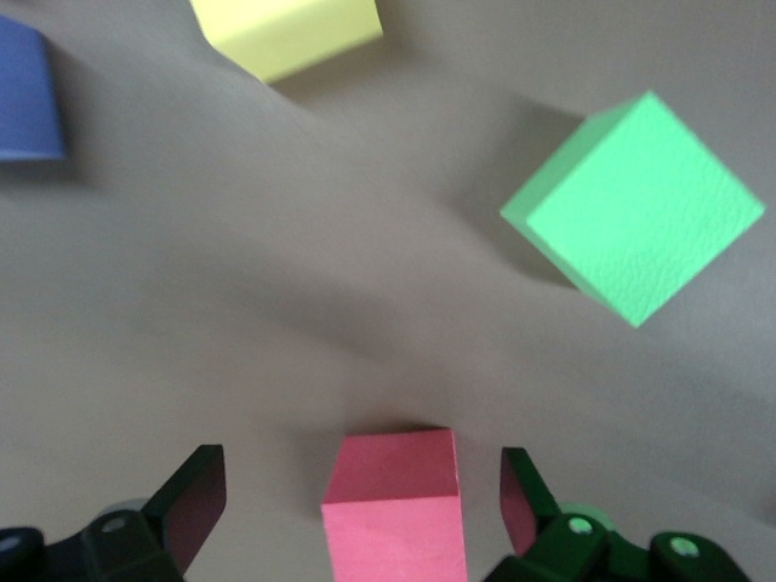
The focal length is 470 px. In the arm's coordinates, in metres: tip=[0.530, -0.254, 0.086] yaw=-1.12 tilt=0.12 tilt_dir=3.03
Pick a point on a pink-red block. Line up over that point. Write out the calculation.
Pink-red block: at (392, 503)
Going straight down, the gripper lands at: (383, 378)
Gap right in the picture: about 0.008 m
Gap up in the picture: about -0.037 m
Picture right, in the arm's axes = (cos(yaw), sin(yaw)) = (cos(-1.12), sin(-1.12)) = (0.436, -0.900)
Picture up, in the arm's axes = (-sin(yaw), cos(yaw)) = (0.900, 0.436)
Move = gap right * picture right + gap up * picture up = 0.008 * (0.436, -0.900) + (-0.037) * (0.900, 0.436) = (-0.030, -0.023) m
New position = tip + move = (0.530, -0.254) + (-0.030, -0.023) = (0.500, -0.277) m
Length of the move = sqrt((-0.030)^2 + (-0.023)^2) = 0.038 m
Lined up to begin with (within 0.02 m)? 0.038 >= 0.02, so no
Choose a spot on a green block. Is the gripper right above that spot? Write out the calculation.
Green block: at (632, 206)
Going straight down, the gripper lands at: (383, 378)
Gap right in the picture: about 0.098 m
Gap up in the picture: about 0.090 m
Picture right, in the arm's axes = (cos(yaw), sin(yaw)) = (cos(-1.12), sin(-1.12)) = (0.436, -0.900)
Picture up, in the arm's axes = (-sin(yaw), cos(yaw)) = (0.900, 0.436)
Move = gap right * picture right + gap up * picture up = 0.098 * (0.436, -0.900) + 0.090 * (0.900, 0.436) = (0.124, -0.049) m
New position = tip + move = (0.530, -0.254) + (0.124, -0.049) = (0.654, -0.303) m
Length of the move = sqrt(0.124^2 + (-0.049)^2) = 0.133 m
Lined up (within 0.02 m)? 0.133 >= 0.02, so no
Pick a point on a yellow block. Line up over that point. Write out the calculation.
Yellow block: at (273, 36)
Going straight down, the gripper lands at: (383, 378)
Gap right in the picture: about -0.034 m
Gap up in the picture: about 0.157 m
Picture right, in the arm's axes = (cos(yaw), sin(yaw)) = (cos(-1.12), sin(-1.12)) = (0.436, -0.900)
Picture up, in the arm's axes = (-sin(yaw), cos(yaw)) = (0.900, 0.436)
Move = gap right * picture right + gap up * picture up = -0.034 * (0.436, -0.900) + 0.157 * (0.900, 0.436) = (0.126, 0.099) m
New position = tip + move = (0.530, -0.254) + (0.126, 0.099) = (0.656, -0.155) m
Length of the move = sqrt(0.126^2 + 0.099^2) = 0.160 m
Lined up to begin with (within 0.02 m)? 0.160 >= 0.02, so no
